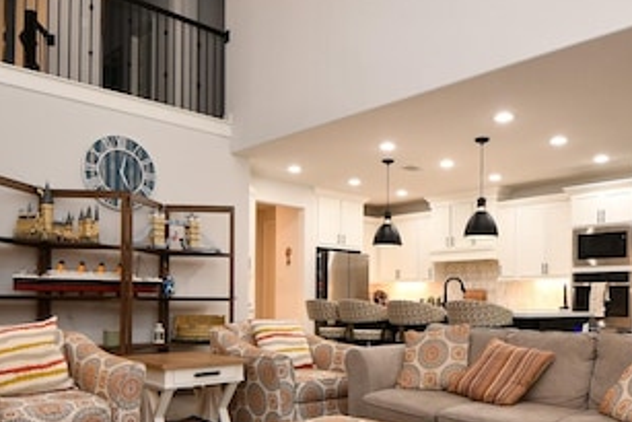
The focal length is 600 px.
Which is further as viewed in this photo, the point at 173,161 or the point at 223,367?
the point at 173,161

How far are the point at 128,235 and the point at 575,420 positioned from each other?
386 centimetres

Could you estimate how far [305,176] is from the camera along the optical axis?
7714 millimetres

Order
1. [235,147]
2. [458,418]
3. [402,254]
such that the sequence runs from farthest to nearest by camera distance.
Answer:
[402,254], [235,147], [458,418]

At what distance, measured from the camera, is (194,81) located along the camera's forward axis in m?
7.34

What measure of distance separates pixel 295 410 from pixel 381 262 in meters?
5.68

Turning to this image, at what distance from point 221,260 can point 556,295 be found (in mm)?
4357

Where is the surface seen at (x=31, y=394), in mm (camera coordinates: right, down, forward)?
(-1474, 965, 3143)

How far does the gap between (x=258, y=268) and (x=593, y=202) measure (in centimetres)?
486

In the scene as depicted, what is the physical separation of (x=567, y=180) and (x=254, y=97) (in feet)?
13.3

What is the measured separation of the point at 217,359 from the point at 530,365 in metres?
1.82

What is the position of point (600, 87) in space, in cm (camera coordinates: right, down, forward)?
(206, -88, 437)

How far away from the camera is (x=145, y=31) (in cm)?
814

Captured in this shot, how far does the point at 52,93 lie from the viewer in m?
5.62

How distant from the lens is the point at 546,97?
4.63m

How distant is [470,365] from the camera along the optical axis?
3.48 meters

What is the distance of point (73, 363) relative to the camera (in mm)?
3472

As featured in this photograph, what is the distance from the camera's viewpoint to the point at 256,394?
3.95 meters

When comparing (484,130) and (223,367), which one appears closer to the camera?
(223,367)

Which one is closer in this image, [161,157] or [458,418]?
[458,418]

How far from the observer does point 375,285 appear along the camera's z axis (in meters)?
9.32

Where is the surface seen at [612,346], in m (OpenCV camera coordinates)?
(1.57, 0.72, 3.00)

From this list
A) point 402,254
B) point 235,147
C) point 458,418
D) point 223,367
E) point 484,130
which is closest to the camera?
point 458,418
